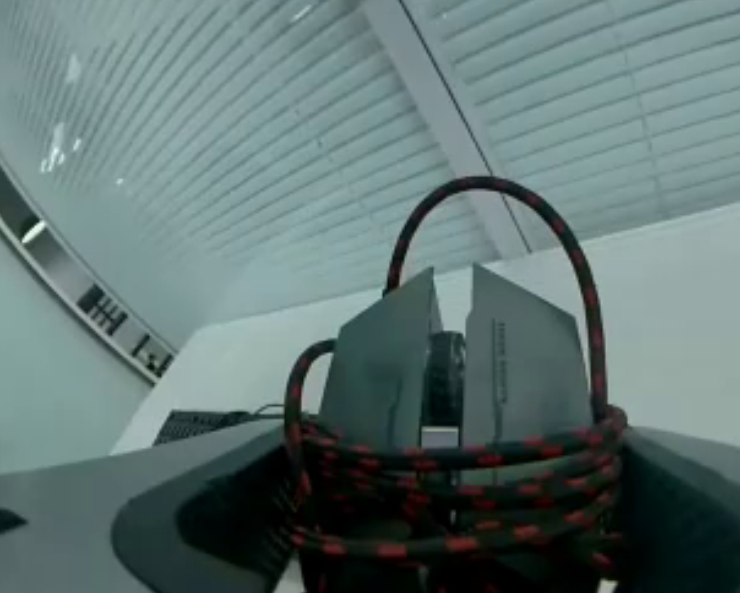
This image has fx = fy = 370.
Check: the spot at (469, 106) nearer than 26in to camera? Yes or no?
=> Yes
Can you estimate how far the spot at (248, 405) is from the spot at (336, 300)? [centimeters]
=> Just about 20.9cm.
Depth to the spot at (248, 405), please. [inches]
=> Roughly 21.8in.
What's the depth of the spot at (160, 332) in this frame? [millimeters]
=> The camera is 1200mm from the spot at (160, 332).
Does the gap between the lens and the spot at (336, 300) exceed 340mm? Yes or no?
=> Yes
